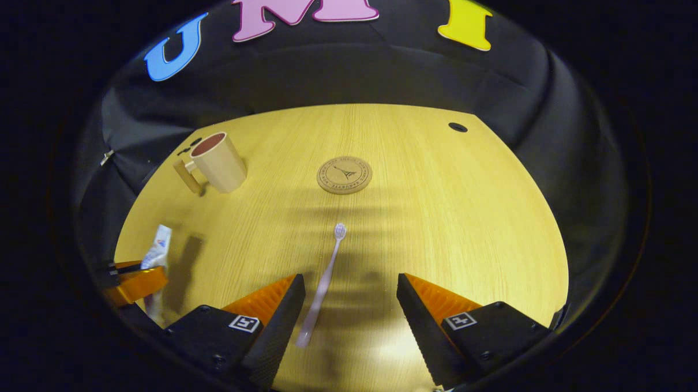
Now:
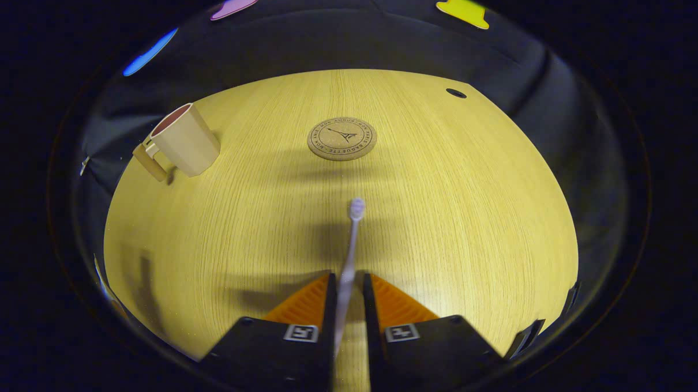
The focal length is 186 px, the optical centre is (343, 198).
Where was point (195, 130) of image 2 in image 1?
[228, 155]
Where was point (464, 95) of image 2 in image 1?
[465, 129]
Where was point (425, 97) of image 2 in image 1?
[425, 134]
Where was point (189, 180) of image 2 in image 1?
[220, 196]
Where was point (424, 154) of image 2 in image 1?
[410, 190]
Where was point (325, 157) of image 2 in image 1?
[328, 190]
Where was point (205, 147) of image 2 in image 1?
[234, 170]
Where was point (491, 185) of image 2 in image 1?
[469, 216]
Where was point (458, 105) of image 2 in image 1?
[457, 140]
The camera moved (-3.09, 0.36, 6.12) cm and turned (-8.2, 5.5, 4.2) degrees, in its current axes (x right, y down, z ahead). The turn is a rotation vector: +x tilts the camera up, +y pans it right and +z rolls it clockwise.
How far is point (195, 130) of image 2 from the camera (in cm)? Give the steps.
Same point in image 1: (228, 155)
Lens distortion: too large to triangulate
Depth by eye ≈ 16.3 cm
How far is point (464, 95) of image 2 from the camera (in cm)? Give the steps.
Same point in image 1: (465, 129)
Lens distortion: too large to triangulate
Depth by eye ≈ 32.7 cm
